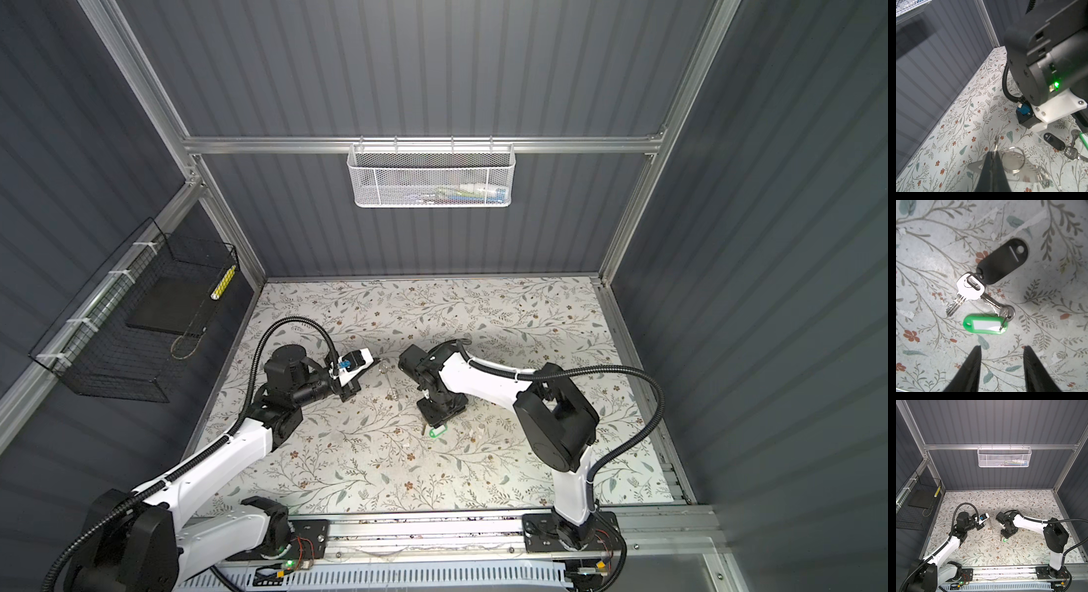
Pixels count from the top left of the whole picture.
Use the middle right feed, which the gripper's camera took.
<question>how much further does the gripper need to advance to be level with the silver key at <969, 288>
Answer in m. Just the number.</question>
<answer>0.035</answer>
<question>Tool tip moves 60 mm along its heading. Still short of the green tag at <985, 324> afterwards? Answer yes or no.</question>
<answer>no</answer>
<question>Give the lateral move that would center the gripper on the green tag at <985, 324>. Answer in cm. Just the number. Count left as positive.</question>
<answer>1.7</answer>
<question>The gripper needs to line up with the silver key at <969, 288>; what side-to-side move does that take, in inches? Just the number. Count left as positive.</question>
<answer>1.2</answer>
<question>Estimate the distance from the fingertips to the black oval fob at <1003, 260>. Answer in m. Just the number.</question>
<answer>0.071</answer>
